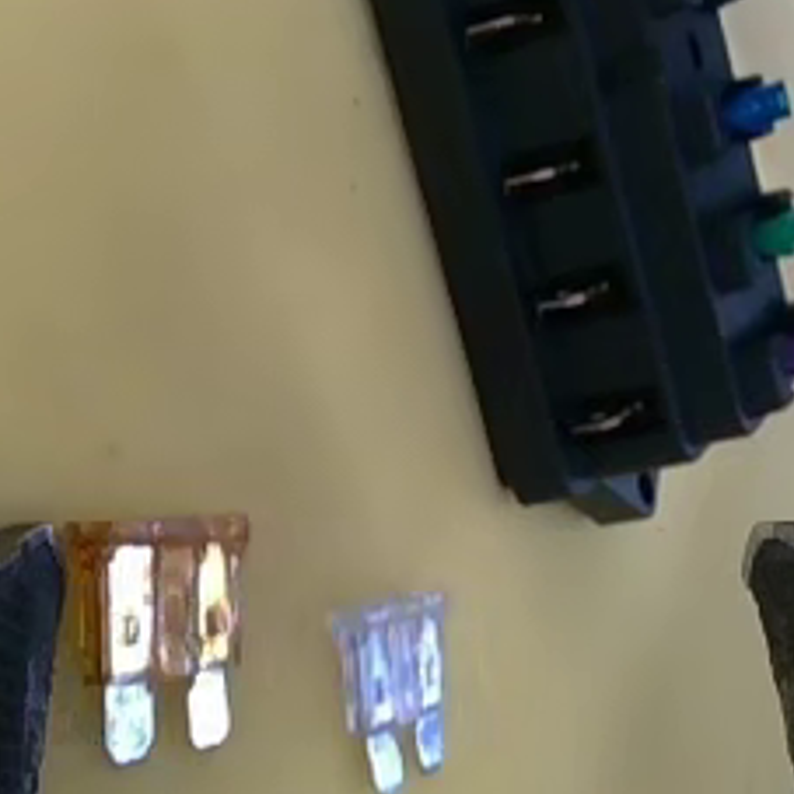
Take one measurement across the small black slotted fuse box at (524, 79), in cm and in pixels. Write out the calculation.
Real size ≈ 3.9 cm
Edges: (400, 111), (719, 31)
Size in the image = √((719 − 400)² + (111 − 31)²) = 329 px
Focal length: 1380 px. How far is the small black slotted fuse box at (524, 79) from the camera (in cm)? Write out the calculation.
Depth = focal length × real size / size in the image = 1380 × 3.9 / 329 = 16.4 cm
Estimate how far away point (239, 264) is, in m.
0.131
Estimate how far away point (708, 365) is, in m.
0.164
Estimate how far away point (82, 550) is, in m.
0.104
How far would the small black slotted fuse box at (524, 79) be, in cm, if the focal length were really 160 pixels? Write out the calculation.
Depth = focal length × real size / size in the image = 160 × 3.9 / 329 = 1.9 cm
